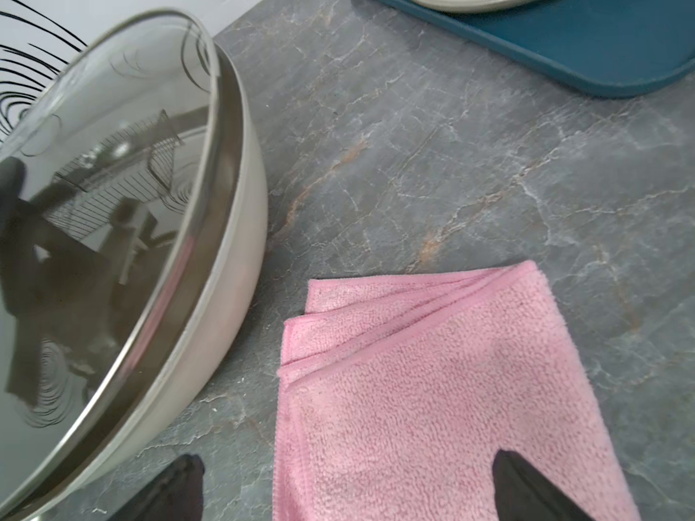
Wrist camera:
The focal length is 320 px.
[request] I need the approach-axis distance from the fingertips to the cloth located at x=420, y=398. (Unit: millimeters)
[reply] 59 millimetres.
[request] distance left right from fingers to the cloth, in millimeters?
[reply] Right 35 millimetres.
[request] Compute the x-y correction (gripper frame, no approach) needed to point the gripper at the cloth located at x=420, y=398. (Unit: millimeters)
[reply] Right 35 millimetres and down 32 millimetres.
